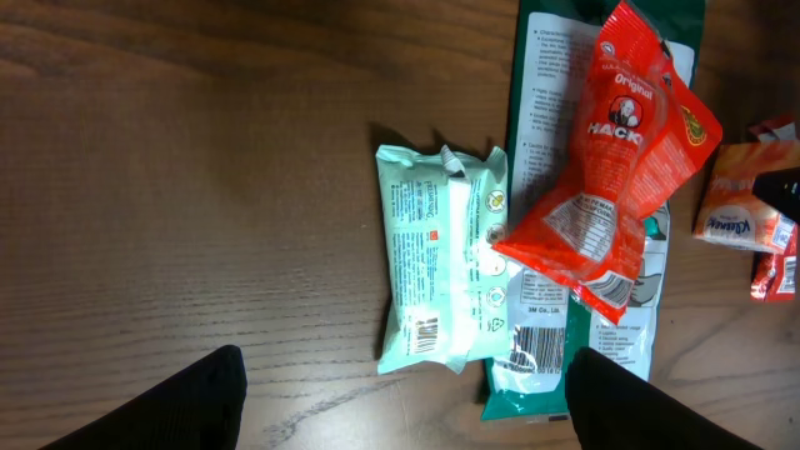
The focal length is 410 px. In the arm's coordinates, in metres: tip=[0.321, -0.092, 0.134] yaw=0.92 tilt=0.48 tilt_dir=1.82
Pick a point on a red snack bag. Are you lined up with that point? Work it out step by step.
Red snack bag: pixel (645, 136)
Spot straight below the gripper: (322, 263)
Error right in the picture ≈ 0.160 m
Error up in the picture ≈ 0.072 m
Picture right, in the arm's axes = (cos(yaw), sin(yaw)) = (cos(0.92), sin(0.92)) = (0.606, 0.796)
Picture up, in the arm's axes = (-sin(yaw), cos(yaw)) = (-0.796, 0.606)
Move = error right × picture right + error up × picture up = 0.160 × (0.606, 0.796) + 0.072 × (-0.796, 0.606) = (0.040, 0.171) m
Target = tip + move = (0.321, -0.092) + (0.040, 0.171) = (0.361, 0.079) m
Distance to move = √(0.040² + 0.171²) = 0.176 m
Lined up (within 0.02 m)? 0.176 ≥ 0.02, so no
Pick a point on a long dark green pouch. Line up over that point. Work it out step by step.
Long dark green pouch: pixel (554, 324)
Spot straight below the gripper: (322, 263)
Error right in the picture ≈ 0.146 m
Error up in the picture ≈ -0.043 m
Picture right, in the arm's axes = (cos(yaw), sin(yaw)) = (cos(0.92), sin(0.92)) = (0.606, 0.796)
Picture up, in the arm's axes = (-sin(yaw), cos(yaw)) = (-0.796, 0.606)
Move = error right × picture right + error up × picture up = 0.146 × (0.606, 0.796) + (-0.043) × (-0.796, 0.606) = (0.123, 0.090) m
Target = tip + move = (0.321, -0.092) + (0.123, 0.090) = (0.444, -0.002) m
Distance to move = √(0.123² + 0.090²) = 0.152 m
Lined up before moving (within 0.02 m)? 0.152 ≥ 0.02, so no
